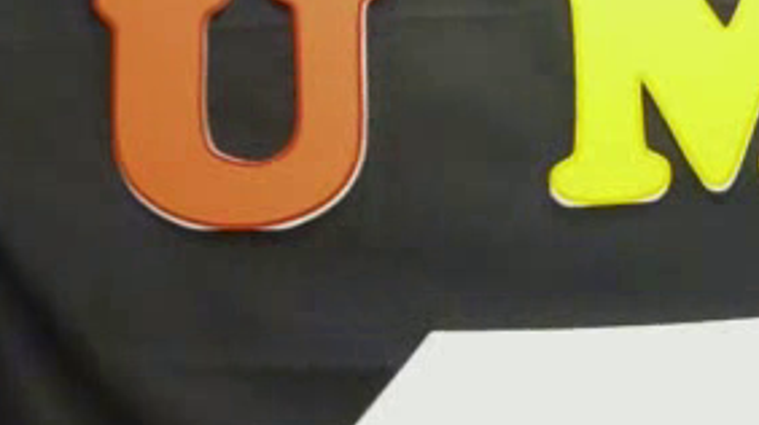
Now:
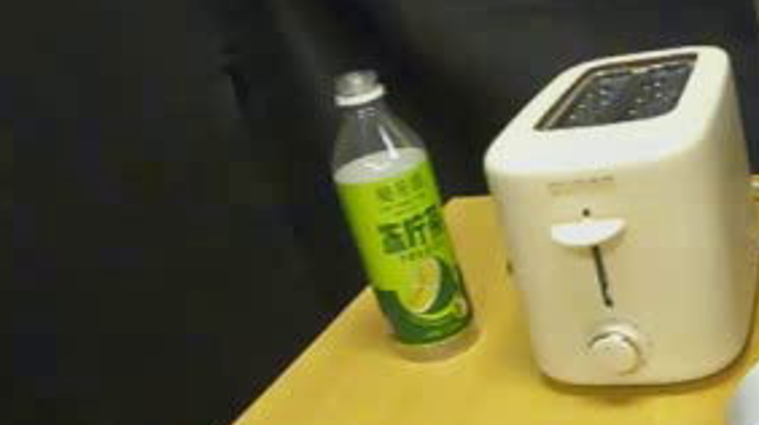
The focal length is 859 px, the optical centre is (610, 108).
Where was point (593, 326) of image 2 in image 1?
out of view
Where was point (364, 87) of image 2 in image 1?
out of view
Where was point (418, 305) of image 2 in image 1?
out of view
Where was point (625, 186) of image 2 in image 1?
out of view
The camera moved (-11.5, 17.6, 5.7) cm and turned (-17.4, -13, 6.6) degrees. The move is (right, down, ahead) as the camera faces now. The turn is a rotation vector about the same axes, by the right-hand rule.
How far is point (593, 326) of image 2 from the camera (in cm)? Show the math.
In image 1: out of view, so can't triangulate
Depth ≈ 43.4 cm
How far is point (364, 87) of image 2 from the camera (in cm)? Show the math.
In image 1: out of view, so can't triangulate
Depth ≈ 48.3 cm
